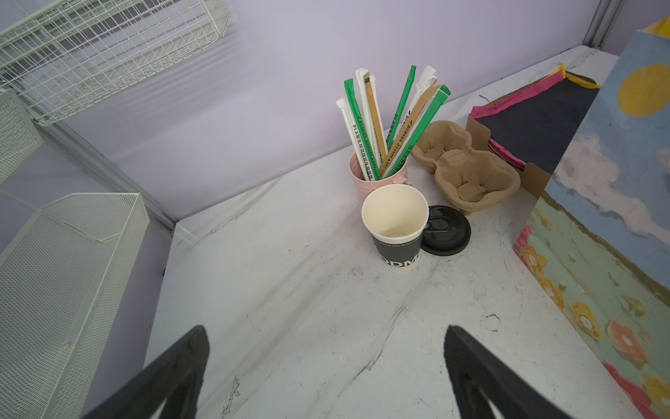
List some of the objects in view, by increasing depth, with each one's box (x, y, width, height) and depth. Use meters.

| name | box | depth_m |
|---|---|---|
| white paper cup | [362, 184, 67, 83] | 0.364 |
| pink cup | [349, 153, 62, 51] | 0.371 |
| black cup lid | [421, 205, 50, 51] | 0.377 |

